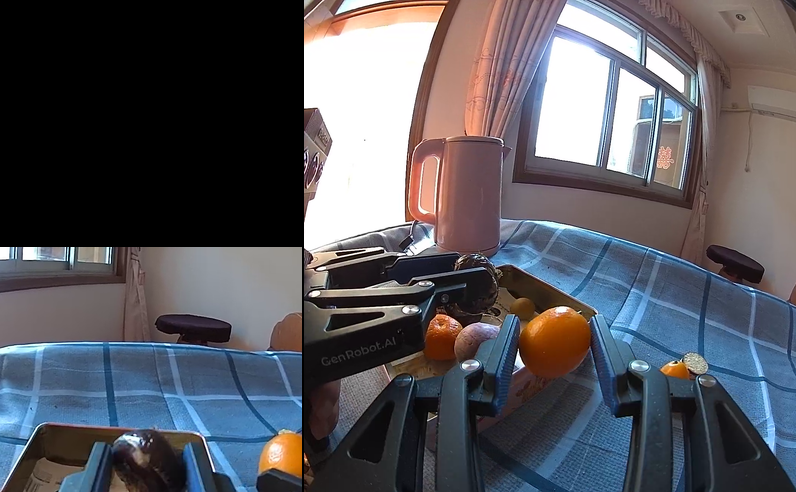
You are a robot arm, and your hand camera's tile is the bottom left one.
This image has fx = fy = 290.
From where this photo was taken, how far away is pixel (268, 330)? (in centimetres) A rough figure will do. The camera is 239 cm from pixel (268, 330).
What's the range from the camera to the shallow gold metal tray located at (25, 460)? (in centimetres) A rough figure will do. 20 cm, roughly.
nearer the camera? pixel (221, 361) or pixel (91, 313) The nearer one is pixel (221, 361).
